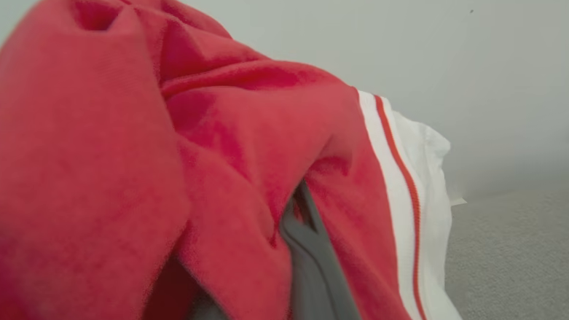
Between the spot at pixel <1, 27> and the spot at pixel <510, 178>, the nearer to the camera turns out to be the spot at pixel <1, 27>.
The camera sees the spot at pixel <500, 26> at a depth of 20.6 inches.
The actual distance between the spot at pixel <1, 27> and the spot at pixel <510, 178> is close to 32.1 inches.
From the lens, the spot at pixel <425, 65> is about 20.9 inches away.
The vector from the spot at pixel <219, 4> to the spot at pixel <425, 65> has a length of 12.2 inches.
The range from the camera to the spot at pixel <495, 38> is 20.9 inches.
